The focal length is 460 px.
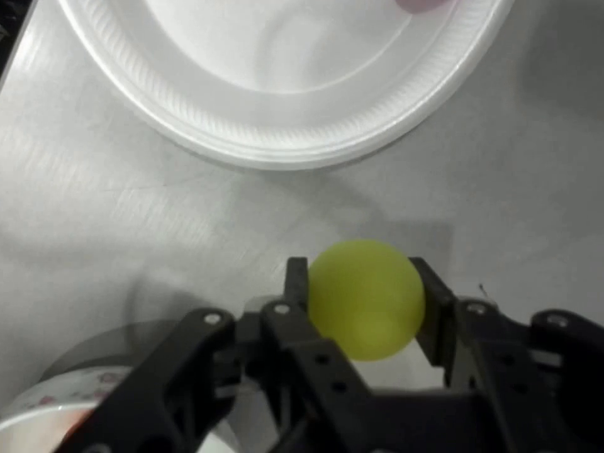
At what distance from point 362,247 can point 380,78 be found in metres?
0.13

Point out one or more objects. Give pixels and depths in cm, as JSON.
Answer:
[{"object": "yellow ball", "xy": [365, 309], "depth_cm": 15.2}]

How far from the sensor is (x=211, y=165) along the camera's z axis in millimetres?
263

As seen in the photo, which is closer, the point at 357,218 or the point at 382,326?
the point at 382,326

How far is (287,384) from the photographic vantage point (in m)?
0.10

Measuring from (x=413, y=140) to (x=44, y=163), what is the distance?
0.21 meters

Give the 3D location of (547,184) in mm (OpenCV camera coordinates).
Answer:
(159, -27, 314)

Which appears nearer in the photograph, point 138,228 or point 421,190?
point 138,228

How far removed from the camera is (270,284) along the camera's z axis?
30.4cm

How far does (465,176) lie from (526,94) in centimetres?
5.7

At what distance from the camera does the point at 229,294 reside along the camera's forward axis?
0.30 meters

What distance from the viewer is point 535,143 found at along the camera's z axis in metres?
0.30

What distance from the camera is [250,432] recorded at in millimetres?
356

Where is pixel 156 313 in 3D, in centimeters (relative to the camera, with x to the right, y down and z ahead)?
(-9.5, 5.7, 29.5)

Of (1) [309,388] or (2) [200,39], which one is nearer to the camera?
(1) [309,388]

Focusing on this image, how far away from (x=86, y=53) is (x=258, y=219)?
0.425 ft

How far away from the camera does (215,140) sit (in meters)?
0.24

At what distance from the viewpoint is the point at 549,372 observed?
120mm
